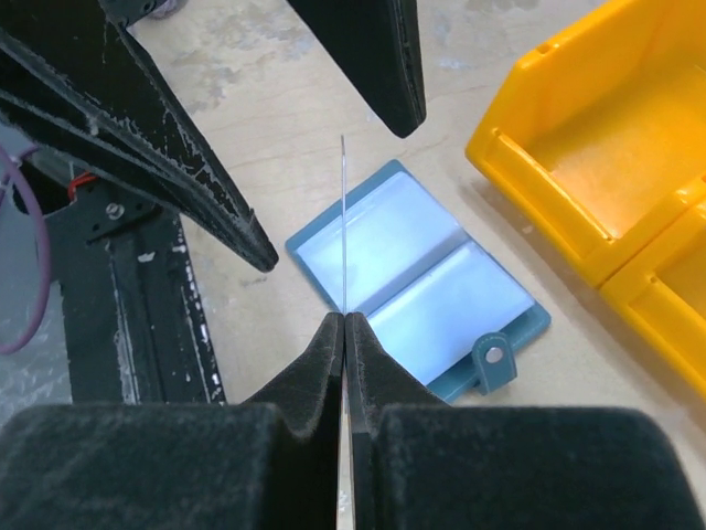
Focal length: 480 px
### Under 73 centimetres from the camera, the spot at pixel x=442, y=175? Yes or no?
yes

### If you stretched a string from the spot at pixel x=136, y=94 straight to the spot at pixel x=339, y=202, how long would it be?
The real-world distance between the spot at pixel x=136, y=94 and the spot at pixel x=339, y=202 is approximately 26 centimetres.

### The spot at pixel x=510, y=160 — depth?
From the viewpoint of this photo, the spot at pixel x=510, y=160 is 29 centimetres away.

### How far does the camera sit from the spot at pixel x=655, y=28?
The spot at pixel x=655, y=28 is at a depth of 30 centimetres.

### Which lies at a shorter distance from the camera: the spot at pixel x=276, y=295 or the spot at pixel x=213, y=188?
Weighing the spot at pixel x=276, y=295 against the spot at pixel x=213, y=188 for camera distance, the nearer is the spot at pixel x=213, y=188.

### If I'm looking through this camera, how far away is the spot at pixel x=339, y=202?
Seen from the camera, the spot at pixel x=339, y=202 lies at a depth of 35 centimetres.

